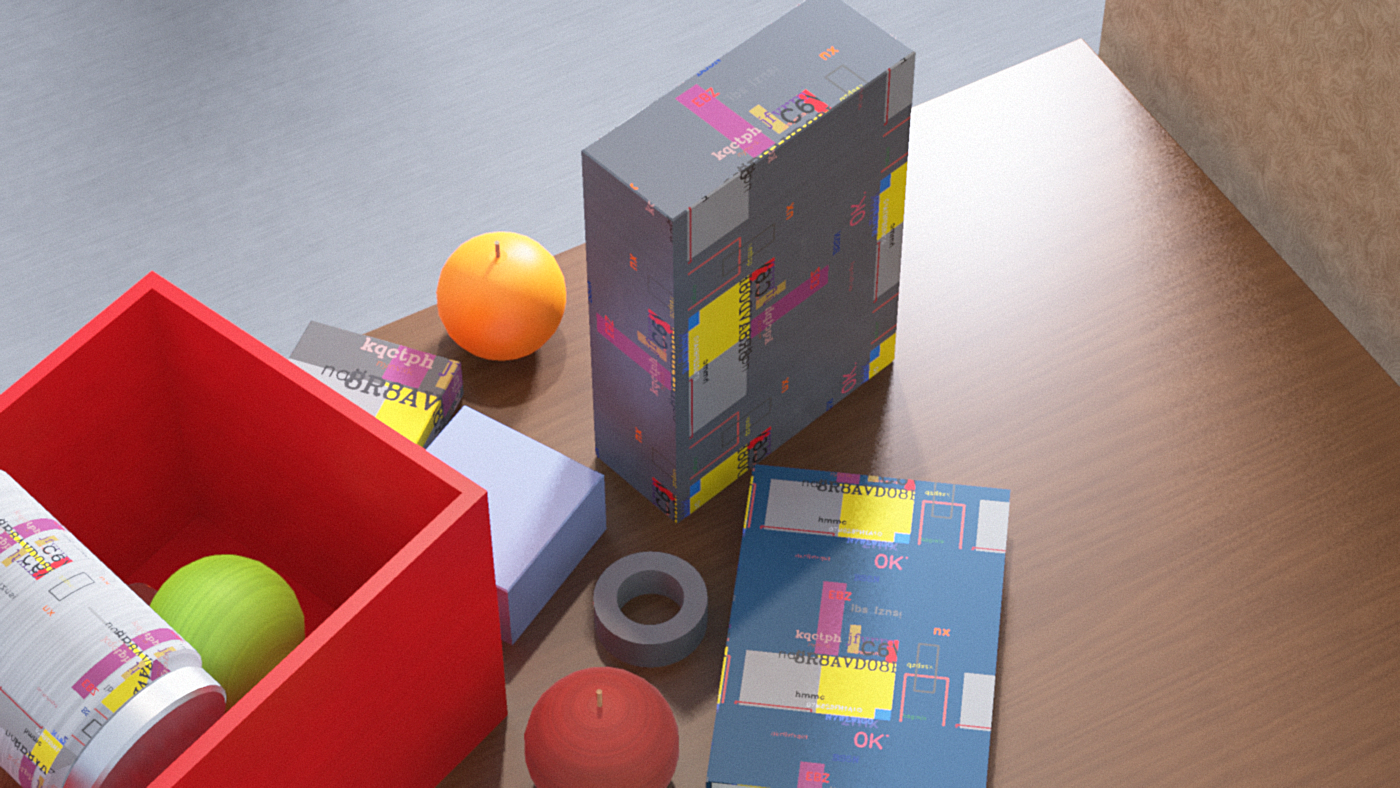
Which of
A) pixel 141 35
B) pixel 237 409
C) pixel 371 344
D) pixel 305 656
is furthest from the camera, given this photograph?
pixel 141 35

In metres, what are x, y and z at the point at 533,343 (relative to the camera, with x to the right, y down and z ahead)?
(-0.083, -0.025, 1.563)

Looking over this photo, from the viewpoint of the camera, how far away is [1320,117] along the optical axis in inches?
62.56

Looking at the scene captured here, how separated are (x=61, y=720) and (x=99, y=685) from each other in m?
0.020

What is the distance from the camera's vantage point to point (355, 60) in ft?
9.210

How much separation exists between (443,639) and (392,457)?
3.28 inches

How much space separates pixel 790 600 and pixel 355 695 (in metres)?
0.240

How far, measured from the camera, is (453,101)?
2.774m

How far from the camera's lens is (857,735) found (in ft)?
4.646

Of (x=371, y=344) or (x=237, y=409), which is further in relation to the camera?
(x=371, y=344)

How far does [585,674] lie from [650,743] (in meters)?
0.045

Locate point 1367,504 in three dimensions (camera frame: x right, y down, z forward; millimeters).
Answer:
(327, 54, 1530)

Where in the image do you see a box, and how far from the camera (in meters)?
(746,251), 1.416 meters

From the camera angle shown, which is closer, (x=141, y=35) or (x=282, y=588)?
(x=282, y=588)

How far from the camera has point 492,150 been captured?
2736 mm

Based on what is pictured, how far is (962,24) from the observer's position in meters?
2.834

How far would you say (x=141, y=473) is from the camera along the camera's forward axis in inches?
57.64

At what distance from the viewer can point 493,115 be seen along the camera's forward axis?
276.3cm
